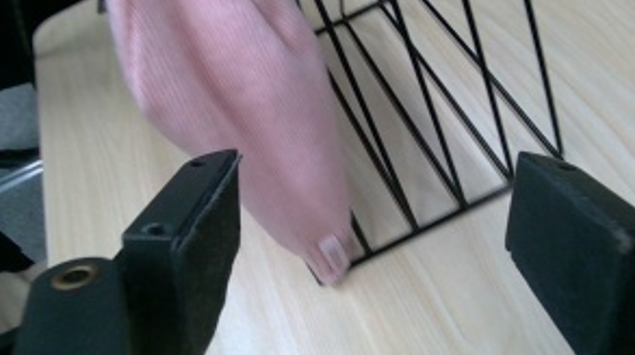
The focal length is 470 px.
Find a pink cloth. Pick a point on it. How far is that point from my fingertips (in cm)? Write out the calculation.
Where the fingertips would meet: pixel (365, 174), depth ~ 11.2 cm
Pink cloth: pixel (215, 42), depth ~ 17.2 cm
Forward = object depth - fingertip depth = 17.2 - 11.2 = 6.0 cm
Right of the fingertips ~ -5.0 cm
Down from the fingertips ~ -4.5 cm
Total distance = sqrt(forward**2 + right**2 + down**2) = sqrt(6.0**2 + (-5.0)**2 + (-4.5)**2) = 9.0 cm
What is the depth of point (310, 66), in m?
0.191
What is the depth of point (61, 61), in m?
0.448
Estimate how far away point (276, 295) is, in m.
0.279
